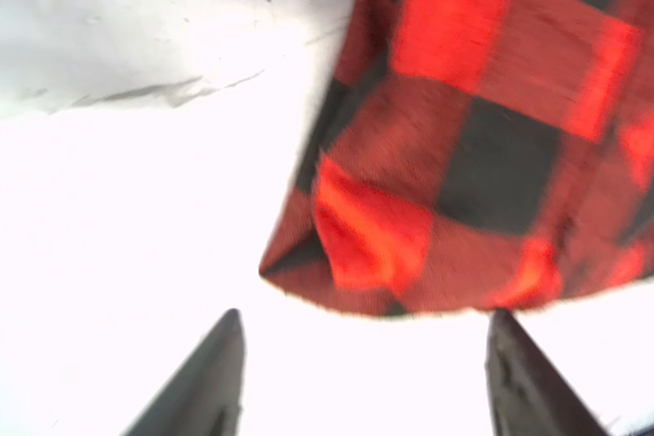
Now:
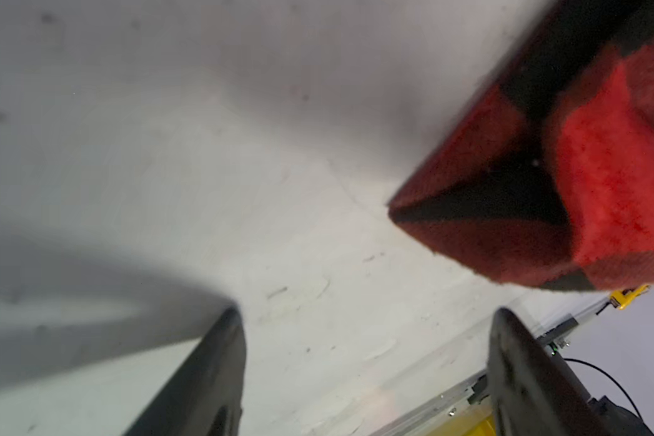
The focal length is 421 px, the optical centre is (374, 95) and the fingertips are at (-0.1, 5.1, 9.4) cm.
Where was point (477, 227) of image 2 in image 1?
[299, 272]
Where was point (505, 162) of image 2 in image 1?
[308, 230]
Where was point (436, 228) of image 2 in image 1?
[283, 274]
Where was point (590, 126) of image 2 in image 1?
[323, 197]
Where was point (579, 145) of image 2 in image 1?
[323, 209]
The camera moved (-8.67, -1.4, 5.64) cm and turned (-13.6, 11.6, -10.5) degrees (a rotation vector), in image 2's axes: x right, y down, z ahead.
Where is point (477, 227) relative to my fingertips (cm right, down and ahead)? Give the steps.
Match in image 1: (299, 272)
Lens distortion: small
Corrected for the turn = (299, 272) rotated by (13.6, -11.6, 10.5) degrees = (192, 147)
Disparity in x = 192 - 477 = -285 px
Pixels from centre = 192 - 374 = -182 px
Depth = (focal length * move right - pixels from centre * move ahead) / disparity = (421 * (-8.67) - (-182) * 5.64) / (-285) = (-3650.07 - (-1026.48)) / (-285) = -2623.59 / (-285) = 9.2 cm
Right of the camera ~ 2.3 cm
Down from the camera ~ 2.7 cm
From the fingertips = (right, down, depth) - fingertips = (2.3, 2.7, 9.2) - (-0.1, 5.1, 9.4) = (2.4, -2.4, -0.2) cm
Is that point where the fingertips would close? no
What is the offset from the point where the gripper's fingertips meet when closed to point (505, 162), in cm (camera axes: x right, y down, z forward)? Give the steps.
Match in image 1: (308, 230)
Lens distortion: small
Corrected for the turn = (308, 230) rotated by (13.6, -11.6, 10.5) degrees = (206, 108)
Disparity in x = 206 - 505 = -299 px
Pixels from centre = 206 - 374 = -168 px
Depth = (focal length * move right - pixels from centre * move ahead) / disparity = (421 * (-8.67) - (-168) * 5.64) / (-299) = (-3650.07 - (-947.52)) / (-299) = -2702.55 / (-299) = 9.0 cm
Right of the camera = (x - centre x) * depth / focal length = (505 - 374) * 9.0 / 421 = 2.8 cm
Down from the camera = (y - centre y) * depth / focal length = (162 - 95) * 9.0 / 421 = 1.4 cm
From the fingertips = (right, down, depth) - fingertips = (2.8, 1.4, 9.0) - (-0.1, 5.1, 9.4) = (2.9, -3.7, -0.4) cm
Is that point where the fingertips would close? no
